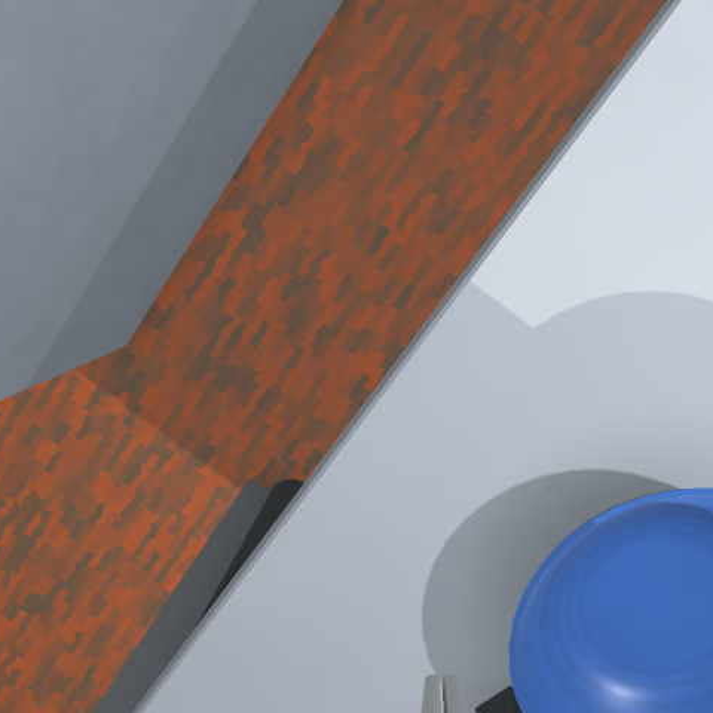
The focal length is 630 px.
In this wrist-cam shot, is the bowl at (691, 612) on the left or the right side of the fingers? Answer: right
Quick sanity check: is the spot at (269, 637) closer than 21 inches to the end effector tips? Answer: yes
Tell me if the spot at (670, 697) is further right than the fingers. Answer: yes
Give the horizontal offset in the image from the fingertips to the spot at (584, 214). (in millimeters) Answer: right by 70
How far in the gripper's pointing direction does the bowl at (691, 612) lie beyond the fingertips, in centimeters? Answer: 14.9
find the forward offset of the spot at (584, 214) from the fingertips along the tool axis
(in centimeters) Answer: 16.6
